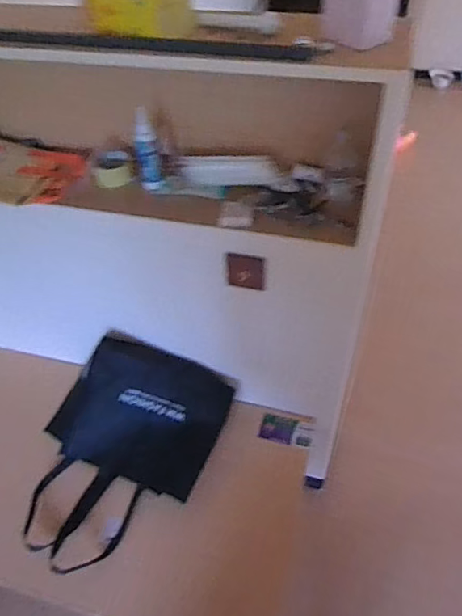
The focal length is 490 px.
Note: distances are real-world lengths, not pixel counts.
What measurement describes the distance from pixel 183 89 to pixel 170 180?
19.0 centimetres

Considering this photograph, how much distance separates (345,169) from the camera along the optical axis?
3.170ft

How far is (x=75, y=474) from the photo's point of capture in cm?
123.2

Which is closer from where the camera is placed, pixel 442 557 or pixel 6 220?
pixel 6 220

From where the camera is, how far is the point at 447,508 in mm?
1888

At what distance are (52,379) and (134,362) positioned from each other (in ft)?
1.278

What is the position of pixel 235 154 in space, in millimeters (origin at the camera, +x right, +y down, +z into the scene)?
(10, -336, 1064)

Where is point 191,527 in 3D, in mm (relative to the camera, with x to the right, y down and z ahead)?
(-96, 537, 1188)

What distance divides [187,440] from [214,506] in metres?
0.174

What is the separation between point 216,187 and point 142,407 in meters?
0.618

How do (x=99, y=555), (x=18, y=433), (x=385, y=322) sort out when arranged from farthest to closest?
1. (x=385, y=322)
2. (x=18, y=433)
3. (x=99, y=555)

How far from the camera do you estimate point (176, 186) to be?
1.055 metres

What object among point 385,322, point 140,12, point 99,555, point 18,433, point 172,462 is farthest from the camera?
point 385,322

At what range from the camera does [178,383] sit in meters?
1.301

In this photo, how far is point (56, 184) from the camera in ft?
3.570

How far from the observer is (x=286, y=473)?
125.1 centimetres

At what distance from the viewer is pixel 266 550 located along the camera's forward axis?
1.177 m

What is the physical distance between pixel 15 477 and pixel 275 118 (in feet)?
4.146

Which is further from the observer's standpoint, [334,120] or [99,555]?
[99,555]

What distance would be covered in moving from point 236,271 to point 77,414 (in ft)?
2.016

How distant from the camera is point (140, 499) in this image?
1.195m

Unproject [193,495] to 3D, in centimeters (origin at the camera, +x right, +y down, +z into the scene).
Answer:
(-9.3, 46.4, 120.4)

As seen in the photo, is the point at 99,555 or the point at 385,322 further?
the point at 385,322
